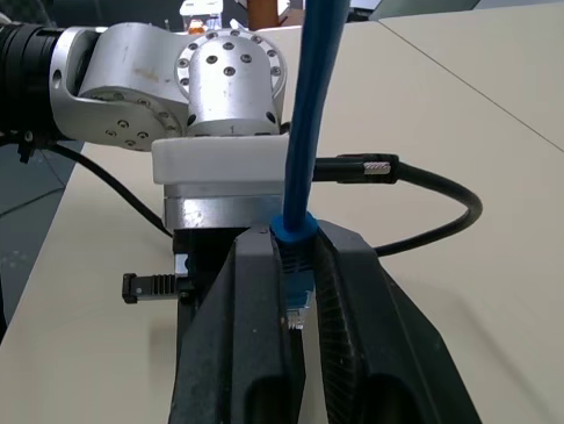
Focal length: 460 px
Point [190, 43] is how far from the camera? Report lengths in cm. 21.8 centimeters
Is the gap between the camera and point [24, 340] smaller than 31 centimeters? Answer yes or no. Yes
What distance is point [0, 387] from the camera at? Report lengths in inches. 8.0 inches
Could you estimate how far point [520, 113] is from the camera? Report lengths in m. 0.441 meters
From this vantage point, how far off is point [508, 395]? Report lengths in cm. 21.0 centimeters
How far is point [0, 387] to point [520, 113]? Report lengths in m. 0.460 meters
